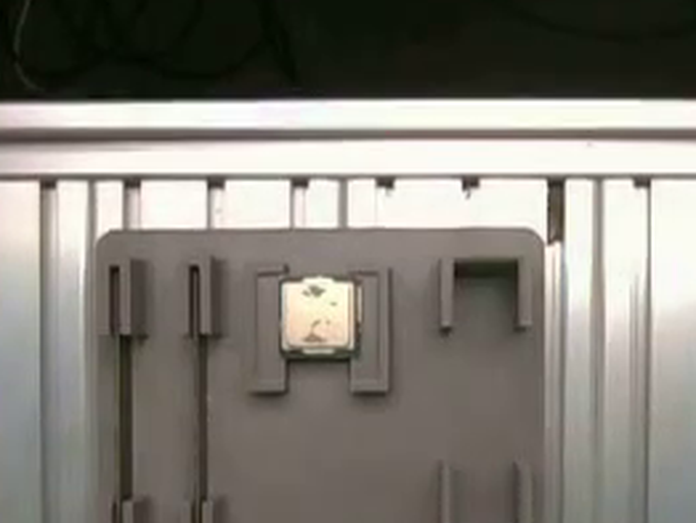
Depth estimate for pixel (73, 62), please. Tell me briefly. -> Close to 1401 mm.
Guess how far pixel (152, 301) is from the lens. Tell me briefly. -> 491 mm, roughly.
Tell me the distance from the camera to pixel (160, 179). Tell me briefly. -> Looks like 512 mm.
What's the depth to pixel (219, 444)? Answer in a sentence. -> Pixel (219, 444) sits about 487 mm away.
If I'm looking through this camera, how far away is pixel (649, 258)? Tell me briefly. -> Close to 485 mm.
